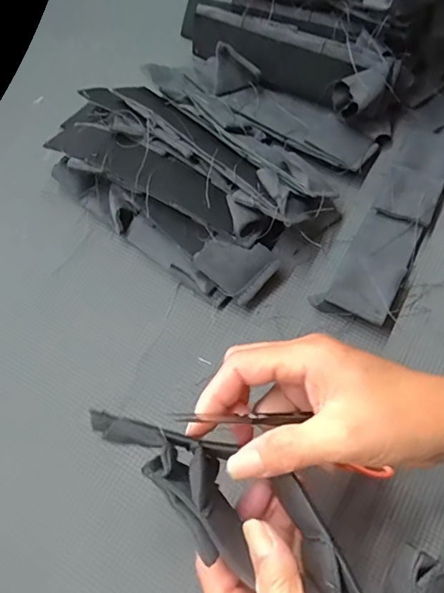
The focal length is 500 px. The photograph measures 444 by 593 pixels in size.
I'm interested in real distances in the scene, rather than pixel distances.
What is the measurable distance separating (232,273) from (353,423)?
0.588 feet

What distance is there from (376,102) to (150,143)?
203 mm

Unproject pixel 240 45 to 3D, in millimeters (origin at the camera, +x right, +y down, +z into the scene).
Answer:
(18, -242, 486)

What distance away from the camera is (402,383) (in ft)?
0.738

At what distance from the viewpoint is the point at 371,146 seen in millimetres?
441

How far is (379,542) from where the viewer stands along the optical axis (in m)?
0.319

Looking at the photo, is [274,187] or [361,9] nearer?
[274,187]

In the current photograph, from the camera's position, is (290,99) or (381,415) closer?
(381,415)

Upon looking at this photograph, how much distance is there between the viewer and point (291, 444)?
21.6 centimetres

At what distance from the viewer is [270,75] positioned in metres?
0.487

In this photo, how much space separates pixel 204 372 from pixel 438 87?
0.352m

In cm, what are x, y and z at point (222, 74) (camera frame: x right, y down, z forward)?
(0.0, -20.6, 46.7)

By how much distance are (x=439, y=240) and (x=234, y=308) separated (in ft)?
0.585

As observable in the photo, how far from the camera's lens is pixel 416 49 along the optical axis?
0.474 meters

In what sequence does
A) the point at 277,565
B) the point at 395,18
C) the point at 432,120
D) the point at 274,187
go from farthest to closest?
the point at 432,120, the point at 395,18, the point at 274,187, the point at 277,565

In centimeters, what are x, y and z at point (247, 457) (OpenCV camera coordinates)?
(1.2, 7.2, 22.4)

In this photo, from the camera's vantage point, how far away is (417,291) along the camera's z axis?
0.389 meters

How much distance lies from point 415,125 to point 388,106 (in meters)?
0.035

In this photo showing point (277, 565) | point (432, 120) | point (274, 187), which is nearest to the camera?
point (277, 565)

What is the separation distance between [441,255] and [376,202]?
67 millimetres

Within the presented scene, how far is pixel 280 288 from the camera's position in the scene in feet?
1.291

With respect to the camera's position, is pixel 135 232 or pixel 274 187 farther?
pixel 135 232

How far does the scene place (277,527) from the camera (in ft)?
0.879
